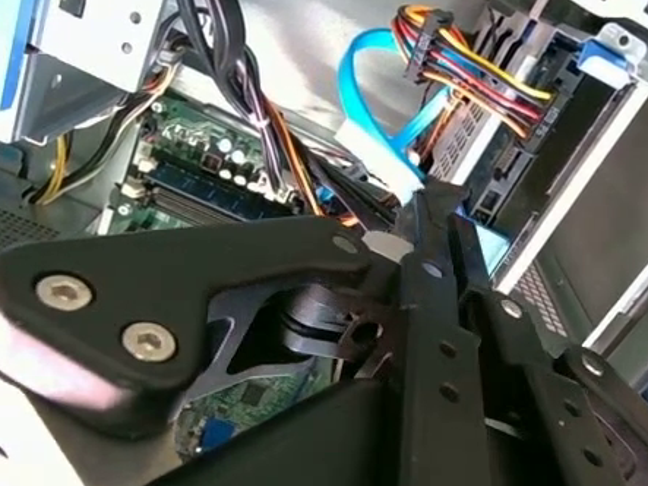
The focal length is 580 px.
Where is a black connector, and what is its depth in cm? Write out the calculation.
Pixel: (439, 19)
Edge pixels: (409, 78), (443, 10)
Apparent size = sqrt((443 - 409)**2 + (78 - 10)**2) = 76 px
True size ~ 2.4 cm
Distance from the camera = focal length * true size / apparent size = 580 * 2.4 / 76 = 18.3 cm
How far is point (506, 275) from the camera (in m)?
0.233
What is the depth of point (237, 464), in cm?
6.7
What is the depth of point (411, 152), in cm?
28.9
